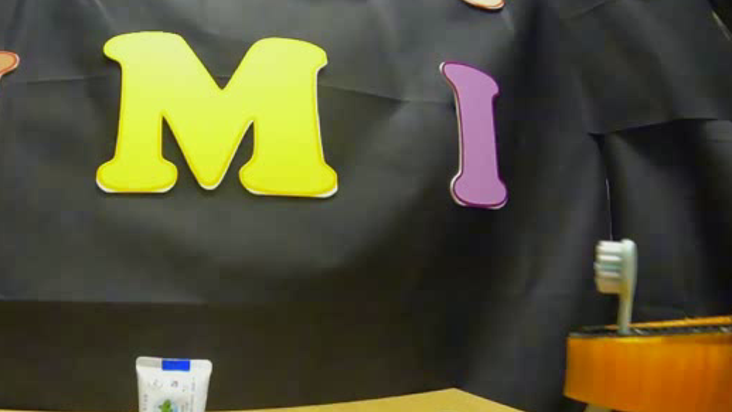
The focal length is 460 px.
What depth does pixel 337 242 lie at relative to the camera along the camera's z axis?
2.158ft

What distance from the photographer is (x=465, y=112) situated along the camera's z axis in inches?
33.18

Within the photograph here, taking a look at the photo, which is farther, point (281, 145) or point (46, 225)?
point (281, 145)

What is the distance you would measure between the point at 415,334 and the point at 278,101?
1.490 feet

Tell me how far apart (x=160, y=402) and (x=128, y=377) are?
1.118ft

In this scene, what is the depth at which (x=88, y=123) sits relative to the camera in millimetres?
521

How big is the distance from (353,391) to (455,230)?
34.0 centimetres

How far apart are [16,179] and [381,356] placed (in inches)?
23.68

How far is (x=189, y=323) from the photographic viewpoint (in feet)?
1.721

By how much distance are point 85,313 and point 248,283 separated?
219 millimetres

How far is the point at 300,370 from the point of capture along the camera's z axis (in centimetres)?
59.9

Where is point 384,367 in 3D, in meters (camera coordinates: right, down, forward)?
(0.041, 0.274, 0.667)

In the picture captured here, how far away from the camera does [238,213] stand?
59.1 centimetres

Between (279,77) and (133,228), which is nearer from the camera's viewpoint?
(133,228)

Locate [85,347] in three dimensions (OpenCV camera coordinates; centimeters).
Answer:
(-33.7, 19.4, 44.8)

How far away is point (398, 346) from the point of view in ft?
2.246

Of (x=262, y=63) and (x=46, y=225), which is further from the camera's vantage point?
(x=262, y=63)

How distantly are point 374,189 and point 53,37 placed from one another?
553mm

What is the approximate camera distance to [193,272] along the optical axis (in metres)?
0.541

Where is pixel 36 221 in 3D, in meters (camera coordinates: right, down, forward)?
(-0.400, 0.006, 0.452)

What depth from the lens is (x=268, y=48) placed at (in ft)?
2.251
